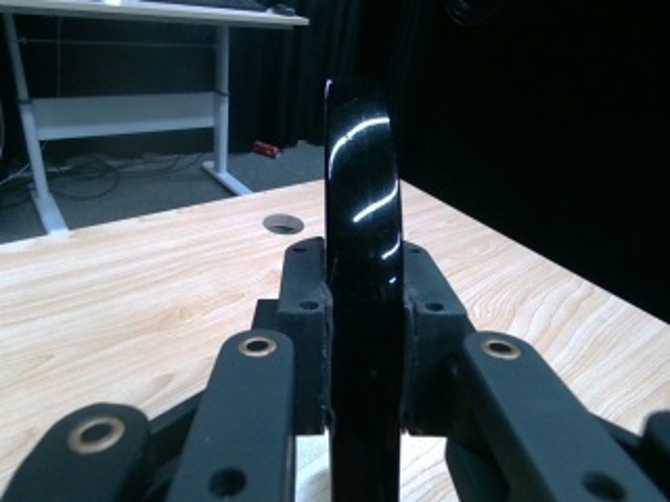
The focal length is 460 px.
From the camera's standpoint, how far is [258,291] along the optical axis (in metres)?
0.428

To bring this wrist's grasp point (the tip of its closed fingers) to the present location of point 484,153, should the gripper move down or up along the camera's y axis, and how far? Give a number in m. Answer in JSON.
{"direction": "up", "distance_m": 0.197}

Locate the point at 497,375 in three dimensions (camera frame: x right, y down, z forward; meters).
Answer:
(0.023, 0.018, 0.067)

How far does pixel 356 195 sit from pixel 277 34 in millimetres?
2440

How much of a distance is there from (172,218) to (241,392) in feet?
1.599

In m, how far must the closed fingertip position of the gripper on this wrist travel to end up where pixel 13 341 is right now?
0.330

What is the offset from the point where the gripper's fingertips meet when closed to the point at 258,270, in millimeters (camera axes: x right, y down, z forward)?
(-80, 12, 342)

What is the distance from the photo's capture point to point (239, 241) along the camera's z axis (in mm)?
494

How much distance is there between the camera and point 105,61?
5.179ft

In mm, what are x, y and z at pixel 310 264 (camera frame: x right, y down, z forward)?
(-5, 3, 100)

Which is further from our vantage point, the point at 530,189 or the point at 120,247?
the point at 530,189

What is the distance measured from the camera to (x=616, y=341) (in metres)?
0.457

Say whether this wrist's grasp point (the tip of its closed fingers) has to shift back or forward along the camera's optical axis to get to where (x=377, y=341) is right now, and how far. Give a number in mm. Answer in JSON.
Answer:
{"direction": "back", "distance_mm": 29}

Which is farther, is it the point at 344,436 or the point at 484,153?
the point at 484,153

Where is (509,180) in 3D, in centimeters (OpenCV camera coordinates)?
(31.7, -12.8, 84.8)

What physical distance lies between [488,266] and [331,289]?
48.5 centimetres

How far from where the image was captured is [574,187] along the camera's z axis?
73.0 centimetres

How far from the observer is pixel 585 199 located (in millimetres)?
717

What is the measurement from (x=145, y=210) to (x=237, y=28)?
3.308 feet

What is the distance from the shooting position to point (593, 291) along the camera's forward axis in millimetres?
528

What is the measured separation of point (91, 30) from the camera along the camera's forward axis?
4.959 ft

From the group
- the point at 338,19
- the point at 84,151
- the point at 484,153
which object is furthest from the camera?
the point at 338,19

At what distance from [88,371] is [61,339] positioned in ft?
0.138

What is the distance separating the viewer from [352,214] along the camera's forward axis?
87 mm

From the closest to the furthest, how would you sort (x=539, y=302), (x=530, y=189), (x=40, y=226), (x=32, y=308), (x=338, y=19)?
(x=32, y=308) → (x=539, y=302) → (x=530, y=189) → (x=40, y=226) → (x=338, y=19)

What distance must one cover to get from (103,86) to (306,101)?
1186mm
